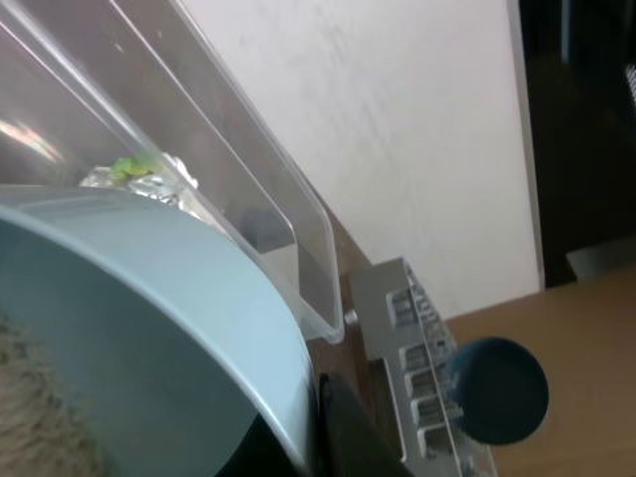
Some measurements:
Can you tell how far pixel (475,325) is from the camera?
1236 millimeters
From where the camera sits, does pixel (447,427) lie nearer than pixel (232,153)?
no
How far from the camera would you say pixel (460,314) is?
1263 millimeters
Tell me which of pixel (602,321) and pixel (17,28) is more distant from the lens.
pixel (602,321)
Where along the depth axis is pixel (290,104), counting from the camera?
607 millimeters
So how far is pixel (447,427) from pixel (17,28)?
616 millimeters
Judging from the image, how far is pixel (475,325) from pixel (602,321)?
311 millimeters
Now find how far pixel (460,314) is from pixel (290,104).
899 millimeters
